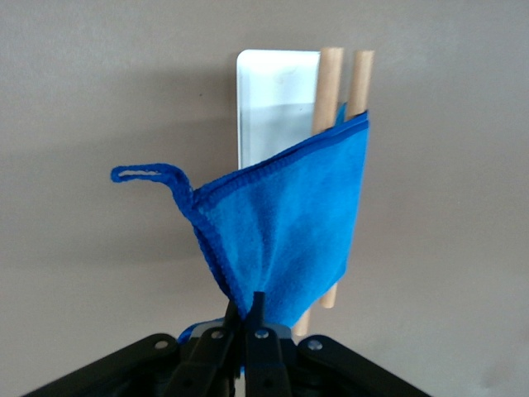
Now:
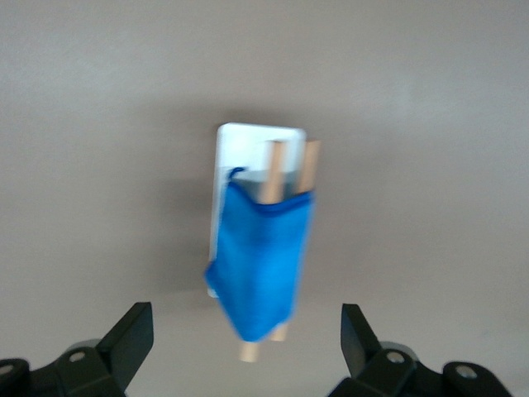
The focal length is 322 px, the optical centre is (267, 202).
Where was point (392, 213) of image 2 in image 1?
[442, 145]
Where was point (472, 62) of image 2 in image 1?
out of view
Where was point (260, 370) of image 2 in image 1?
hidden
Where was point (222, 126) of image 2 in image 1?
[240, 55]
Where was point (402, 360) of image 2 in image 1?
on the gripper
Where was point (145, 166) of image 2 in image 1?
[153, 116]
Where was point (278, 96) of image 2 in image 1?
[304, 8]
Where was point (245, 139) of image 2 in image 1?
[269, 68]
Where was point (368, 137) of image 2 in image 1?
[413, 53]
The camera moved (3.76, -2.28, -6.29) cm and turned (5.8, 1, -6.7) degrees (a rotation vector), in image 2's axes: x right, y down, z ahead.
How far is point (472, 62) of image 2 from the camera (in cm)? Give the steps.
Match in image 1: out of view, so can't triangulate
Depth ≈ 45.0 cm
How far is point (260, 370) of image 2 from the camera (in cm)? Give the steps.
Match in image 1: hidden, so can't triangulate
Depth ≈ 52.0 cm
